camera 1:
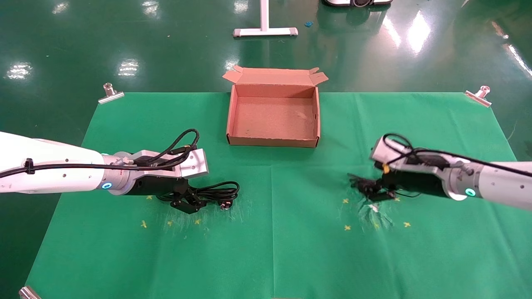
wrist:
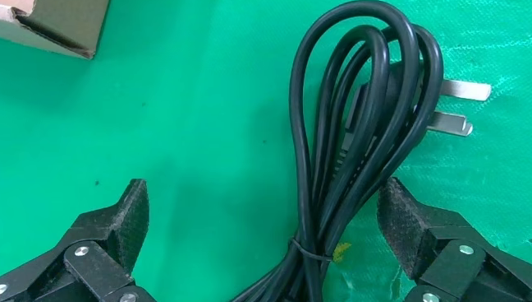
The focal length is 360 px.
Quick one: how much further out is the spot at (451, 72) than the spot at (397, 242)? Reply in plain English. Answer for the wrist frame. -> 3.7 cm, approximately.
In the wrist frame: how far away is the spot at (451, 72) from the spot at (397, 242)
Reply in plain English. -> approx 9.0 cm
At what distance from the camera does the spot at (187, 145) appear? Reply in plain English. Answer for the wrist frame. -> Roughly 20.6 cm.
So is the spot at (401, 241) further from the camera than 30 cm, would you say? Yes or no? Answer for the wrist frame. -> No
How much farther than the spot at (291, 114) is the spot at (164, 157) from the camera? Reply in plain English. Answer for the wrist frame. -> 3.1 cm more distance.
